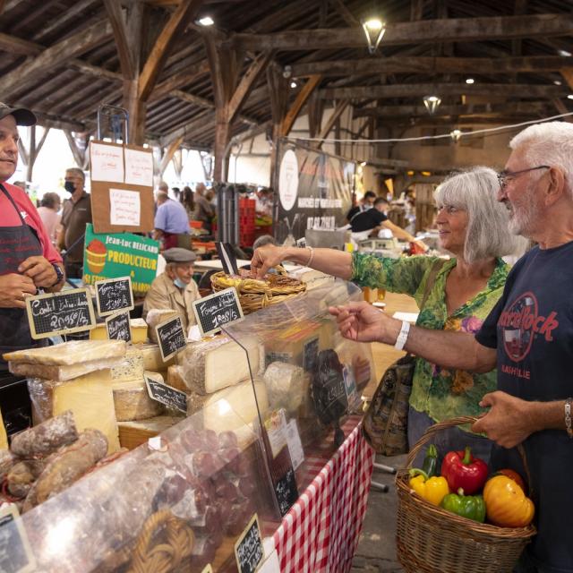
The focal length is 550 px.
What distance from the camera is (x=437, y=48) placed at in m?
15.6

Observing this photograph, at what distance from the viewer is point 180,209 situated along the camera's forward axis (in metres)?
7.80

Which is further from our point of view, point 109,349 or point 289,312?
point 289,312

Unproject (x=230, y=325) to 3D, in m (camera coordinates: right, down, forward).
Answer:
(-0.16, 0.11, 1.55)

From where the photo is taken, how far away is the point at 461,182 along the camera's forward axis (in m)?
1.96

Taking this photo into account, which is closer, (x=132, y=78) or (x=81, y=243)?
(x=81, y=243)

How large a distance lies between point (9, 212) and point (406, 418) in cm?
174

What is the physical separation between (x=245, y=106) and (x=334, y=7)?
7.61m

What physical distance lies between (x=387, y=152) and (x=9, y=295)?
76.5 feet

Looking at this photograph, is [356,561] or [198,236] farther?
[198,236]

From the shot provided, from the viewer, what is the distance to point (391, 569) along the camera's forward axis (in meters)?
2.85

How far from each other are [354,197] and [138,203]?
6224 millimetres

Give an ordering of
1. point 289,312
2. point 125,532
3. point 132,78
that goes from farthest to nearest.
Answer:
point 132,78 > point 289,312 > point 125,532

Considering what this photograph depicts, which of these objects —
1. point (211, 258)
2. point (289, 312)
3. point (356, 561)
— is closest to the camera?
point (289, 312)

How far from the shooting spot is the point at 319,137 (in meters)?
16.6

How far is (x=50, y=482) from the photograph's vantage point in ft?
3.31

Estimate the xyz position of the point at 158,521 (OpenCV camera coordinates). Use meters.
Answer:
(-0.24, 0.44, 1.04)

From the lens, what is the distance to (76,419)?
1.33 meters

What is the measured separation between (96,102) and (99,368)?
15.1 meters

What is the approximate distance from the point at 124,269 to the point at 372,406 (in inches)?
115

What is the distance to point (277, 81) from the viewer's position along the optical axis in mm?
12688

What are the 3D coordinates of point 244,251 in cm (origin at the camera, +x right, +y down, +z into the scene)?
(-72, -61, 948)

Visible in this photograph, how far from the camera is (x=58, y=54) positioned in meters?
9.66
